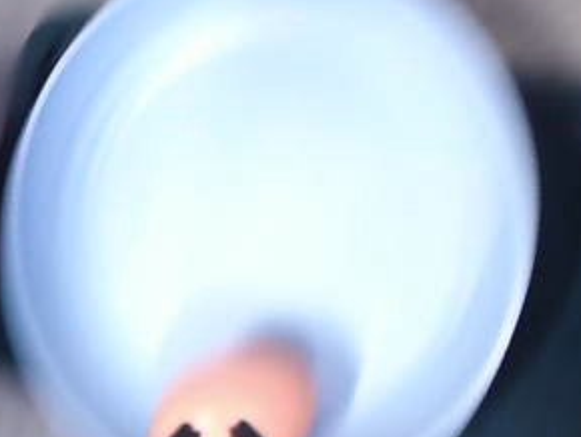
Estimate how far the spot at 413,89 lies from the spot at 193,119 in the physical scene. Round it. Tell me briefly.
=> About 9 cm apart.
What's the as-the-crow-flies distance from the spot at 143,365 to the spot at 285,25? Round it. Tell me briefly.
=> approx 14 cm
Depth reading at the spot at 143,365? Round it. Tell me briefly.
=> The camera is 34 cm from the spot at 143,365.
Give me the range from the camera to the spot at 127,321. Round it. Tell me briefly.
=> Its depth is about 34 cm.
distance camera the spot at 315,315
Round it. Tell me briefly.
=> Looks like 31 cm.
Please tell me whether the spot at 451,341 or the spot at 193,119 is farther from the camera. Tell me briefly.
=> The spot at 193,119 is farther.
